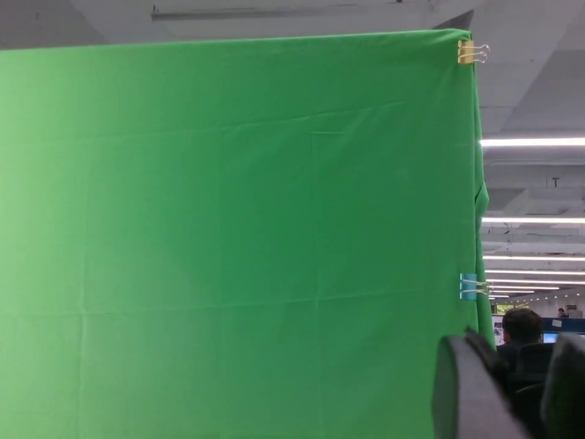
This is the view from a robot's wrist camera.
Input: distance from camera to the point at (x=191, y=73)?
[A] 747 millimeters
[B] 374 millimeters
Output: [A] 747 millimeters
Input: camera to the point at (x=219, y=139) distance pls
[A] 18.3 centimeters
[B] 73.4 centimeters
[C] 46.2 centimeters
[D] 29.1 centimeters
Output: [B] 73.4 centimeters
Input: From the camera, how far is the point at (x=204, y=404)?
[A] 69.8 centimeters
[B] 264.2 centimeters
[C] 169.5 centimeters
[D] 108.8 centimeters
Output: [A] 69.8 centimeters
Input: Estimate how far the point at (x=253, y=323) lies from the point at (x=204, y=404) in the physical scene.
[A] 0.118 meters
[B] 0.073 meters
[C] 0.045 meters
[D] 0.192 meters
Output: [A] 0.118 meters
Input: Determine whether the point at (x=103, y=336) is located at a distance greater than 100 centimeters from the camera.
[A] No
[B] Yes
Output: [A] No
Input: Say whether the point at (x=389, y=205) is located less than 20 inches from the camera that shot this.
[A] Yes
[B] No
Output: [B] No
